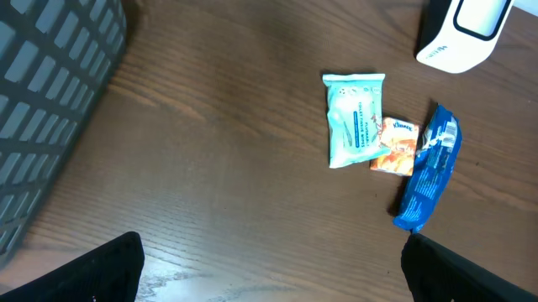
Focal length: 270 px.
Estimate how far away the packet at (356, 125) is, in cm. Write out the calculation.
Actual size ≈ 12.3 cm
Endpoints: (353, 74), (359, 162)
Size in the image = √((359 - 353)² + (162 - 74)²) = 88 px
Distance = focal length × actual size / size in the image = 270 × 12.3 / 88 = 37.7 cm
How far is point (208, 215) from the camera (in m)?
0.341
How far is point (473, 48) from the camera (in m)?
0.371
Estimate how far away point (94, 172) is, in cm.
31.5
